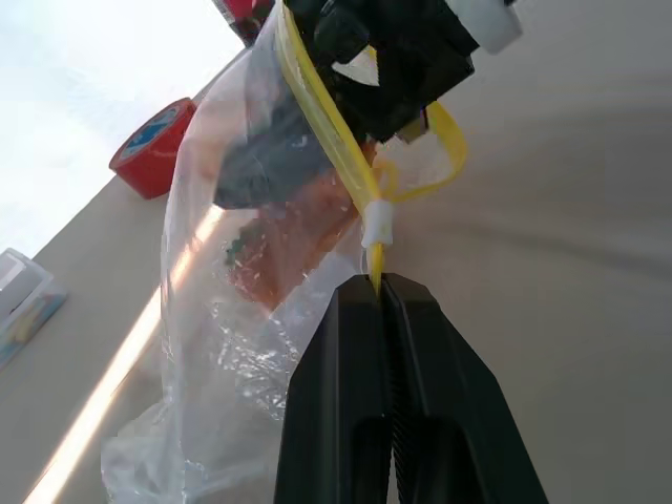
Question: Is the spot at pixel (415, 349) or the spot at pixel (292, 32) the nearer one?
a) the spot at pixel (415, 349)
b) the spot at pixel (292, 32)
Answer: a

Question: Is the spot at pixel (471, 387) or the spot at pixel (333, 152) the nearer one?
a) the spot at pixel (471, 387)
b) the spot at pixel (333, 152)
Answer: a

Question: Is the spot at pixel (322, 116) or the spot at pixel (312, 362) the nearer one?
a) the spot at pixel (312, 362)
b) the spot at pixel (322, 116)
Answer: a

Question: Quick one: depth of the spot at pixel (8, 371)?
a) 32.6 centimetres
b) 15.1 centimetres
Answer: a

Question: If I drew a straight line from the spot at pixel (471, 387) to the spot at pixel (333, 152), how long would it be?
a) 10.4 centimetres
b) 6.8 centimetres
Answer: b

Question: Give me the direct distance from the spot at pixel (322, 116) to the spot at pixel (415, 349).
a) 6.8 centimetres
b) 14.8 centimetres
Answer: a

Question: Q: distance between the spot at pixel (8, 371) and the spot at pixel (292, 32)?
a) 36.3 centimetres
b) 72.7 centimetres
Answer: a

